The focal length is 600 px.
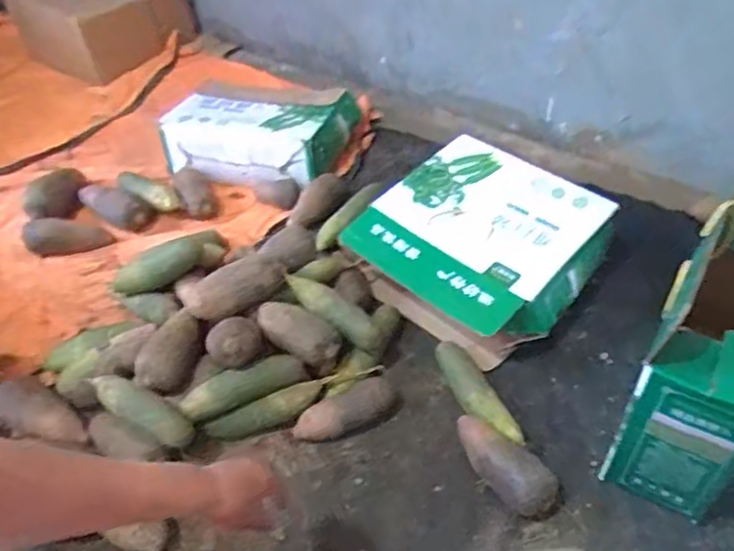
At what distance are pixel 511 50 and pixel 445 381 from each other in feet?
2.366

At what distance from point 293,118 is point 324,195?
184 mm

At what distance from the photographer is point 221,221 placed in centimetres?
124.2

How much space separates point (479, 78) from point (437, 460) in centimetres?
87.1

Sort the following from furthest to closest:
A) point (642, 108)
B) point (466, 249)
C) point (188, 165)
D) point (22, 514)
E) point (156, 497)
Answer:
point (188, 165), point (642, 108), point (466, 249), point (156, 497), point (22, 514)

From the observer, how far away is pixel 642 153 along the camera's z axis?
1.243 metres

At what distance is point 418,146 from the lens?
1.438 m

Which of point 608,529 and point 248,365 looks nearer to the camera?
point 608,529

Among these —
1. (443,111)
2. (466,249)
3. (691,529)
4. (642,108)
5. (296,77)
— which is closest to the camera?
(691,529)

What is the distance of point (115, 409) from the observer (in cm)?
86.0

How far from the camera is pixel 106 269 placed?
116.3cm

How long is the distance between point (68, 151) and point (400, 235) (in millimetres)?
815

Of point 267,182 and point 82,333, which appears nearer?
point 82,333

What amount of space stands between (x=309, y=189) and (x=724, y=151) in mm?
807

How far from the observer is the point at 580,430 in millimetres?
887

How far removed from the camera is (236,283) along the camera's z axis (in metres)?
0.937

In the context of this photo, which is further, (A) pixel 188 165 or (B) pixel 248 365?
(A) pixel 188 165

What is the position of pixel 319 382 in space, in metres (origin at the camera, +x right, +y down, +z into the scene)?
(-0.072, 0.166, 0.920)

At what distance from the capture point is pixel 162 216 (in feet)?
4.069

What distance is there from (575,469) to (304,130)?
0.832m

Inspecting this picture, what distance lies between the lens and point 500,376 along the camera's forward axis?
954mm

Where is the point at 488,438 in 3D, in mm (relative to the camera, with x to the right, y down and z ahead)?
(171, 229, 823)

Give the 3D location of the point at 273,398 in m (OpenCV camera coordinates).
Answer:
(-0.138, 0.185, 0.898)
